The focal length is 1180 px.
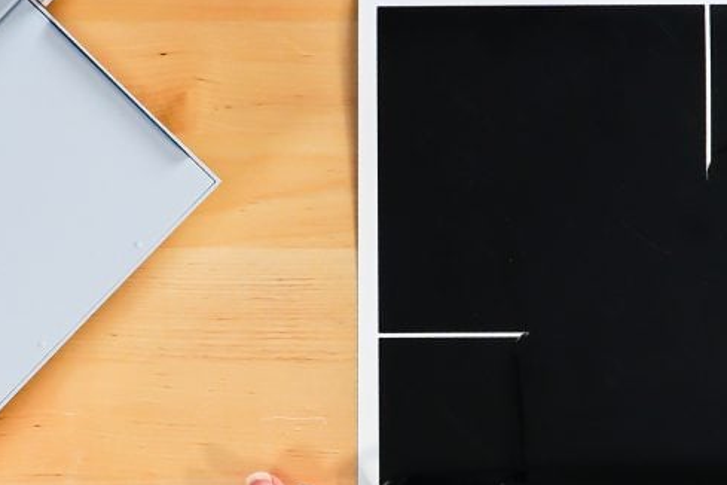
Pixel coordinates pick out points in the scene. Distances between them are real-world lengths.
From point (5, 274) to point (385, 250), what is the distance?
8.6 inches

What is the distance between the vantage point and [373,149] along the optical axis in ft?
2.34

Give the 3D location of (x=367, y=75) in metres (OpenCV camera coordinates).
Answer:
(0.00, -0.10, 0.72)

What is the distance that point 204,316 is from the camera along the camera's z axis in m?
0.71

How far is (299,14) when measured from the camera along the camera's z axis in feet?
2.39

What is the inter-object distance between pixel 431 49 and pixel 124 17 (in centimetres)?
19

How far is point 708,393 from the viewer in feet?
2.25

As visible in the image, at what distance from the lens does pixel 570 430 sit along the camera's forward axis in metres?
0.69

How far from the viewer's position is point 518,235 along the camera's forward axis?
705 mm

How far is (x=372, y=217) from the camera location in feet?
2.33

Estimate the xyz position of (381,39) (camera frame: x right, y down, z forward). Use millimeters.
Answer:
(12, -120, 721)

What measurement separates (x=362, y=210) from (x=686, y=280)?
0.20 m

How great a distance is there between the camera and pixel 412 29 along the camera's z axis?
0.72 m

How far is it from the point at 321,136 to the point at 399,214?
2.6 inches

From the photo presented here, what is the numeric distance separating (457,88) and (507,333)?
0.49 ft

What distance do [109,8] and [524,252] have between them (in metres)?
0.29

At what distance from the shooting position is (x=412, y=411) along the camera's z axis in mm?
696

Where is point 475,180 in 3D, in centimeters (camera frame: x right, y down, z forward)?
(7, -4, 71)
